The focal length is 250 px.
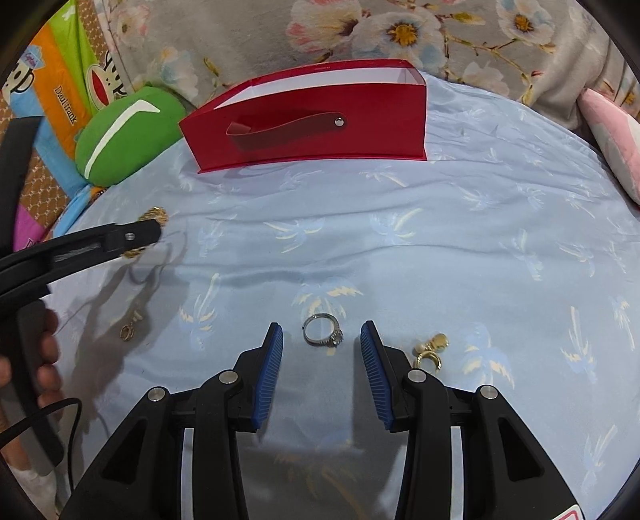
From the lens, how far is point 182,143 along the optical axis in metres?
0.451

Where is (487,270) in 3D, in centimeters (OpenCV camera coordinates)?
(11.3, 0.1, 14.2)

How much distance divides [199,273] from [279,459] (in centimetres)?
14.7

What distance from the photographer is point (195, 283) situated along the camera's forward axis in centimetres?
17.5

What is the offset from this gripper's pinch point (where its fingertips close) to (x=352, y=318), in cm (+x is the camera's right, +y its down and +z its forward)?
(1.6, -0.8, 0.9)

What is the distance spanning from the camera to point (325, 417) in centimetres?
10.4

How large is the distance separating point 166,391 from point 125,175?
0.663 metres

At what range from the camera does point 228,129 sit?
244 millimetres

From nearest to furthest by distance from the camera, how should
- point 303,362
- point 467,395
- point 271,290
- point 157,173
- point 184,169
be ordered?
point 467,395, point 303,362, point 271,290, point 184,169, point 157,173

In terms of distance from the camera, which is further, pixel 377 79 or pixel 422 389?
pixel 377 79

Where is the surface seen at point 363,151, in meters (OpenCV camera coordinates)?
(0.049, -0.137, 0.264)

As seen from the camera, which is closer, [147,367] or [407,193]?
[147,367]

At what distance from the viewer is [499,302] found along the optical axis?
0.412ft

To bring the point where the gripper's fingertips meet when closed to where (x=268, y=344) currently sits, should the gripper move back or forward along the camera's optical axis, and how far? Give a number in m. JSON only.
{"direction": "back", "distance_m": 0.029}

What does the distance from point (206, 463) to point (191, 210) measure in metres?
0.269

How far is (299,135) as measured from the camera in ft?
0.817

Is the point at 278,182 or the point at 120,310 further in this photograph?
the point at 278,182

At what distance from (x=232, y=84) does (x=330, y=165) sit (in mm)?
494

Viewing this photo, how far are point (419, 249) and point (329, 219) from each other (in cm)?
7.5

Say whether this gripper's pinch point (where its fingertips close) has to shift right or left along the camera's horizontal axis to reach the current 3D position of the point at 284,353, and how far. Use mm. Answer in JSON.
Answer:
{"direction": "left", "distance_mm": 22}

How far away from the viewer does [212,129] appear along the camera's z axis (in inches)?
10.56

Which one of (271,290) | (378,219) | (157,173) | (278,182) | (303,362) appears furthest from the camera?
(157,173)

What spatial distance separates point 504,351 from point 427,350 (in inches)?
1.92

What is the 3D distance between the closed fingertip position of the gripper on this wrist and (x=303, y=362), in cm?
1.8

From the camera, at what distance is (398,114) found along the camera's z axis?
0.706 ft

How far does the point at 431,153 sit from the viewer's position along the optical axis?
0.259m

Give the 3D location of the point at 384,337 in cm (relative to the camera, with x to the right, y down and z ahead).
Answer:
(3.4, 3.7, 12.7)
